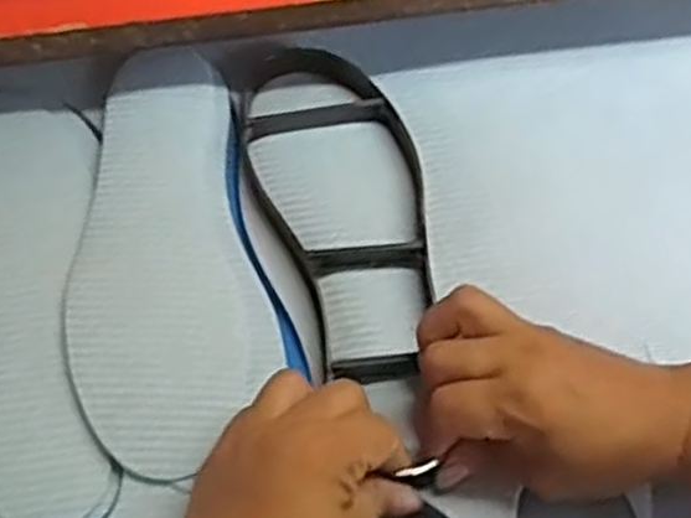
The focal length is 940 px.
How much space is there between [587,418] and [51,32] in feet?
1.116

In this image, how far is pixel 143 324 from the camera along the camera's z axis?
49.0 cm

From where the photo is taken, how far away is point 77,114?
1.839 ft

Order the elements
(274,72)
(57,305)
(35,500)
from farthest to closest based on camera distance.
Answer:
1. (274,72)
2. (57,305)
3. (35,500)

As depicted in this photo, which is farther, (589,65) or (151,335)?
(589,65)

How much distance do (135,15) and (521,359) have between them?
275 millimetres

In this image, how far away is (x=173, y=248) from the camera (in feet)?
1.669

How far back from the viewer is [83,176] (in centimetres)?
53.6

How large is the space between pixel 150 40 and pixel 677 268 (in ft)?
1.159

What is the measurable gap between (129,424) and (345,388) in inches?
4.56

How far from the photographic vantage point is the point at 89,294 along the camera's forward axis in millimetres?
495

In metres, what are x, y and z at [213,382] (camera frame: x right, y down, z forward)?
(-0.067, 0.063, 0.476)

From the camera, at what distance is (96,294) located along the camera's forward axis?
496mm

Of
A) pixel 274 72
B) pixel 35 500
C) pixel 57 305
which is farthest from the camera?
pixel 274 72

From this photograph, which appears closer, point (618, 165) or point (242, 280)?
point (242, 280)

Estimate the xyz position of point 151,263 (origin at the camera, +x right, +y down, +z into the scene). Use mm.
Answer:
(-104, 2, 505)

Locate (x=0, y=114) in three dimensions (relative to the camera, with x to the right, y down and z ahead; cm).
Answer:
(-20.5, -8.6, 55.9)

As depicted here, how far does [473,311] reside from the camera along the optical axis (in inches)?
16.95

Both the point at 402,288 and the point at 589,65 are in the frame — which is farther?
the point at 589,65

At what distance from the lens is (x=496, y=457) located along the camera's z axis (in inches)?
16.71

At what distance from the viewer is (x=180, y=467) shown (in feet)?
1.490

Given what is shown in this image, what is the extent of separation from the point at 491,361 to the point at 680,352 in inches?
8.65

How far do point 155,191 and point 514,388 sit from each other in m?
0.236
